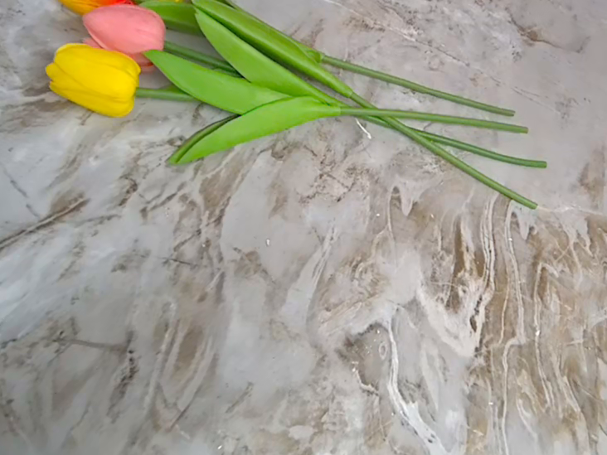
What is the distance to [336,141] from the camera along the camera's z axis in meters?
0.381

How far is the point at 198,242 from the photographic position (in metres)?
0.331

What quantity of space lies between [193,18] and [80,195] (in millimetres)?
123

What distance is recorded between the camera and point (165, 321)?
311 millimetres

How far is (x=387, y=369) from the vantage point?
325 mm

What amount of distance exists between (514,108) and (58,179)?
12.96 inches

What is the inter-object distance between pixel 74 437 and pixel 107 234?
0.095 metres

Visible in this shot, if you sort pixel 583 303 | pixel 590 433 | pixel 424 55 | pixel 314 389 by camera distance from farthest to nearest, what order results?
pixel 424 55 > pixel 583 303 > pixel 590 433 > pixel 314 389

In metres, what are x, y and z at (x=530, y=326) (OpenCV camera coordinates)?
(0.153, 0.063, 0.356)

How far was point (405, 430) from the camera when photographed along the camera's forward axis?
1.027 ft

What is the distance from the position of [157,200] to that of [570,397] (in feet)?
0.921

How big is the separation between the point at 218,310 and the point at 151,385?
47 millimetres

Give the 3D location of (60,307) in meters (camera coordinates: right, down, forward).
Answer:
(-0.115, 0.036, 0.304)

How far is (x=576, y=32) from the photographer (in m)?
0.501

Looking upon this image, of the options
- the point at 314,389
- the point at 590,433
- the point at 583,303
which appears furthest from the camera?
the point at 583,303

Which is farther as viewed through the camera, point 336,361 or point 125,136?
point 125,136

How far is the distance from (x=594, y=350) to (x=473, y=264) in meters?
0.103

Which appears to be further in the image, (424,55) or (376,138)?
(424,55)

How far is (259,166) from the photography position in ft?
1.178

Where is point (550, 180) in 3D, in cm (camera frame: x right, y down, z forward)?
(19.6, -3.4, 41.4)

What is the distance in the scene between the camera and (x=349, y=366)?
321 millimetres

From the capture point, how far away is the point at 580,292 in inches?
14.85

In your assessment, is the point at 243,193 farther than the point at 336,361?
Yes
